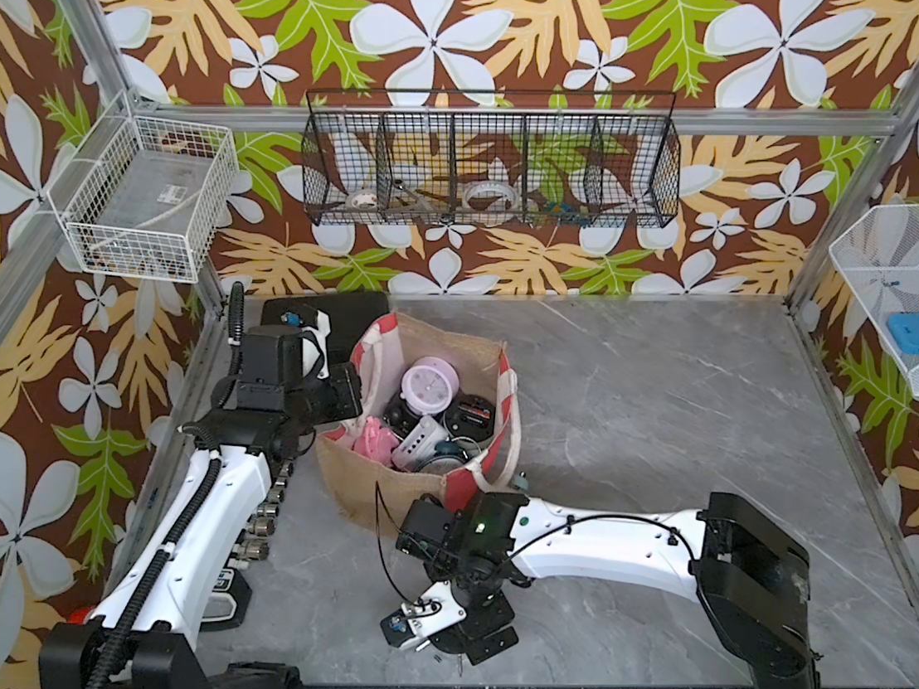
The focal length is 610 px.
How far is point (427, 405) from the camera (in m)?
0.960
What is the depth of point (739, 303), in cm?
123.1
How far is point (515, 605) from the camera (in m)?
0.861
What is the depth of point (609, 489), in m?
0.961
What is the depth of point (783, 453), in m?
1.011
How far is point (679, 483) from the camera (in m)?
0.973
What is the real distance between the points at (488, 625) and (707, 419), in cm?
55.9
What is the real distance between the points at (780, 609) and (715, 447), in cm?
57.0
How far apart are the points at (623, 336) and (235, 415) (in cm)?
79.1
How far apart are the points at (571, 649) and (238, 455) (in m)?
0.534
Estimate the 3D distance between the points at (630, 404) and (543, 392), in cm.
15.4
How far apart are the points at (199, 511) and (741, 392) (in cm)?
92.8
